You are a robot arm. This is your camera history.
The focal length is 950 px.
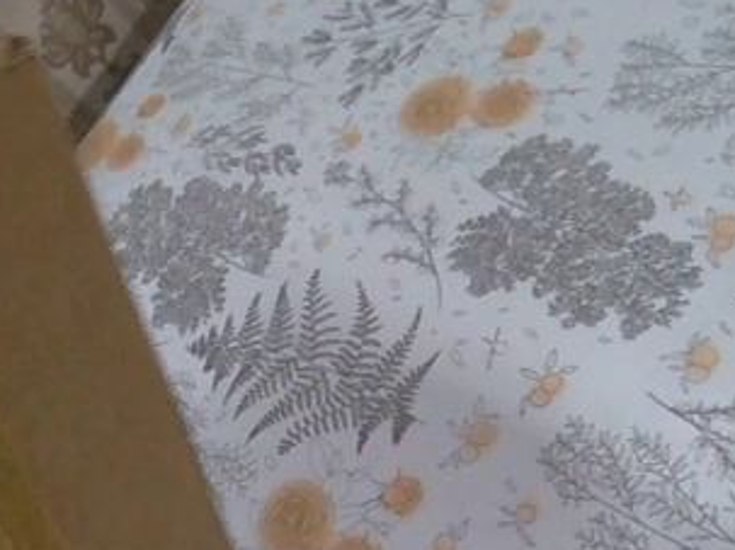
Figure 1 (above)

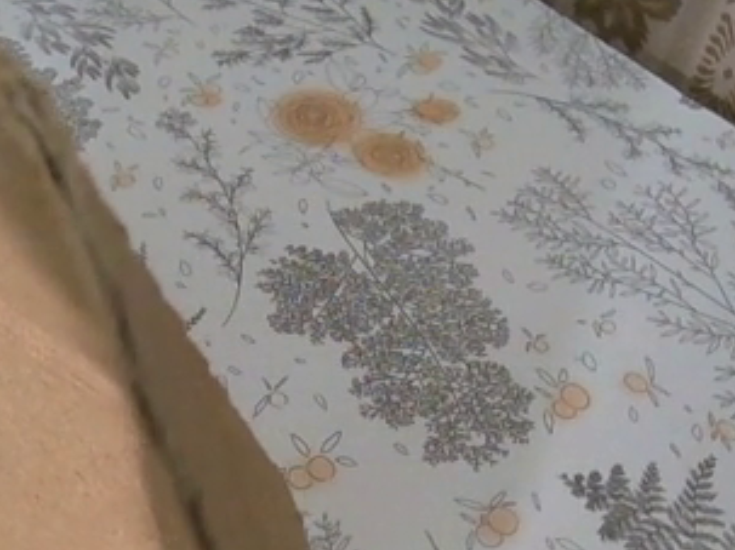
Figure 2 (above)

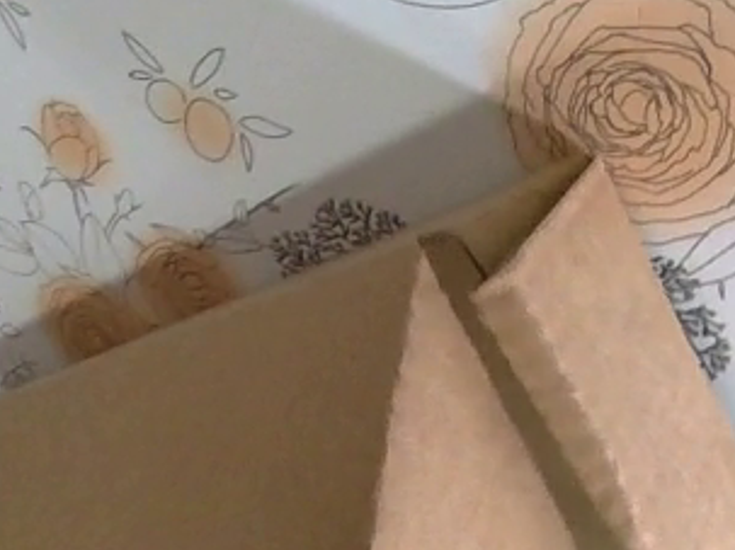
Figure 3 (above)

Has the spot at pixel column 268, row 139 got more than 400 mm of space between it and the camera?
nope
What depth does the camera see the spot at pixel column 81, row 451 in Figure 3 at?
168 mm
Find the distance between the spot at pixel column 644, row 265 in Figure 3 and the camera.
145 mm
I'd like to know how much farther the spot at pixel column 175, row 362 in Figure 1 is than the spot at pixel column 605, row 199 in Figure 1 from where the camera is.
83 mm
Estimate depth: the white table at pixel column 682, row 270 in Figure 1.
419 mm
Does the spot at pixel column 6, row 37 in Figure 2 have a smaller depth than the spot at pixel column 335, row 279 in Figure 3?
nope
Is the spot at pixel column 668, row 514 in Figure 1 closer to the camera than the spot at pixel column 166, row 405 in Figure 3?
nope
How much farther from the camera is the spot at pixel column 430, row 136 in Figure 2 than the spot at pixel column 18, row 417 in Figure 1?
345 mm
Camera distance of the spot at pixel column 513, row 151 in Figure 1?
495 mm
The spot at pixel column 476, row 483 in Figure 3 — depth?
128 mm
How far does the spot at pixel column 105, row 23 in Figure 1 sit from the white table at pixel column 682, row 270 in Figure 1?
531 mm
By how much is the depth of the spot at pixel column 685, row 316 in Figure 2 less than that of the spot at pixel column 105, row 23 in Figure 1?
389 mm
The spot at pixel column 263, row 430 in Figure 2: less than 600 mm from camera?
yep
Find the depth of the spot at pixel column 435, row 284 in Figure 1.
477 mm
